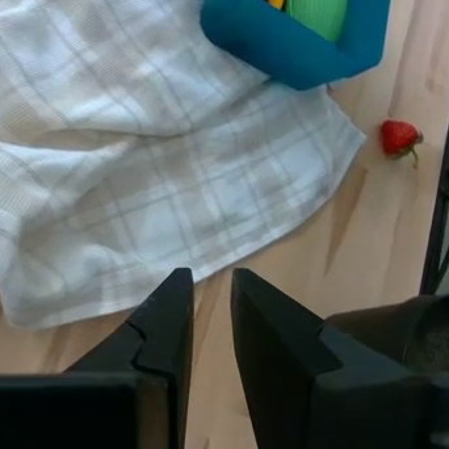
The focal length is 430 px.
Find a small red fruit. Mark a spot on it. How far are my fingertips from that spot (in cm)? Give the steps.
Where the fingertips would meet: at (219, 290), depth: about 11.0 cm
Small red fruit: at (401, 134), depth: about 40.8 cm
Forward = object depth - fingertip depth = 40.8 - 11.0 = 29.8 cm
Right of the fingertips: about 20.4 cm
Down from the fingertips: about -9.8 cm
Total distance = sqrt(forward^2 + right^2 + down^2) = sqrt(29.8^2 + 20.4^2 + (-9.8)^2) = 37.4 cm
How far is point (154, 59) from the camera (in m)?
0.286
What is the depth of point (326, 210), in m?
0.377
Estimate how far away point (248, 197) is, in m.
0.336
